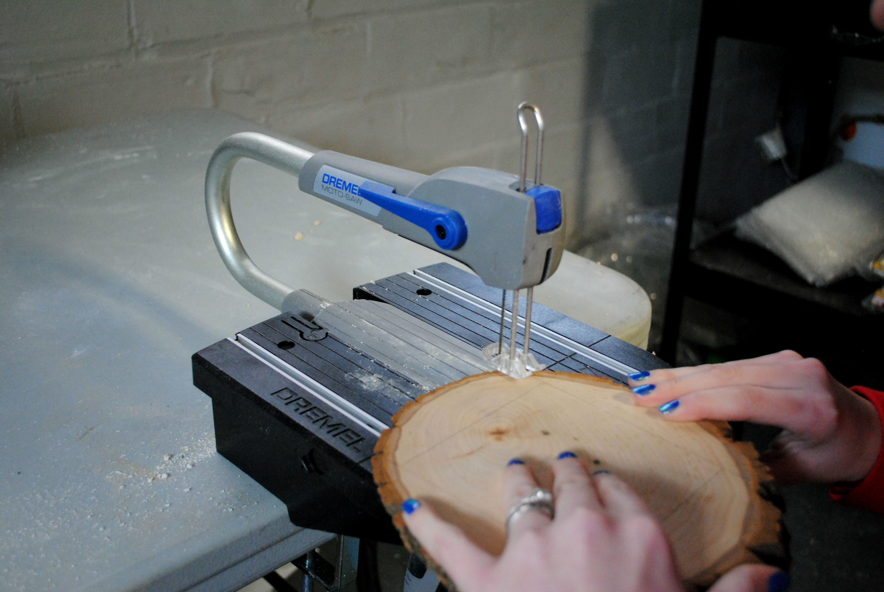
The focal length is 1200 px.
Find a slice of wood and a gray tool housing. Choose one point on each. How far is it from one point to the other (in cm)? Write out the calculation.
Slice of wood: pixel (602, 435), depth ≈ 68.2 cm
Gray tool housing: pixel (478, 206), depth ≈ 66.8 cm
Difference in the image plane ≈ 14.7 cm
Depth difference = 68.2 - 66.8 = 1.4 cm
Total distance = √(difference in the image plane² + depth difference²) = √(14.7² + 1.4²) = 14.8 cm
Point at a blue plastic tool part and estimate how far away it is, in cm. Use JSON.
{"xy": [419, 214], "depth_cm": 69.7}
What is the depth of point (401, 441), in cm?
67.4
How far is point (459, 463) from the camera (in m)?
0.660
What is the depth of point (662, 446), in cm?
67.8
